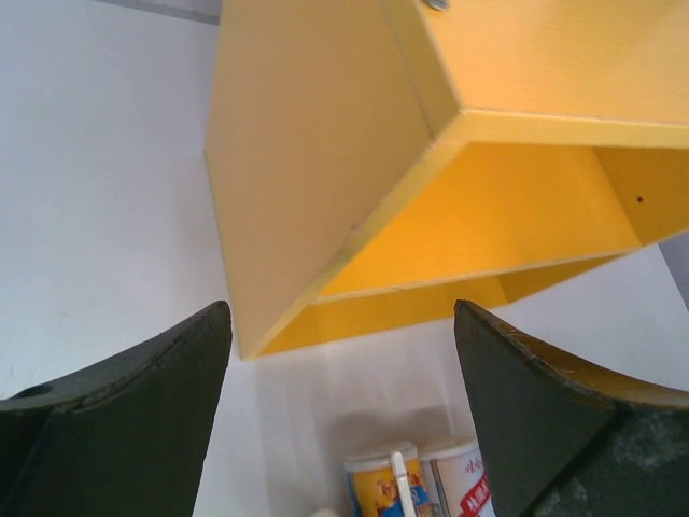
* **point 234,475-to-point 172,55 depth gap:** 5.8 in.
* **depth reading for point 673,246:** 29.0 in.
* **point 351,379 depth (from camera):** 16.9 in.
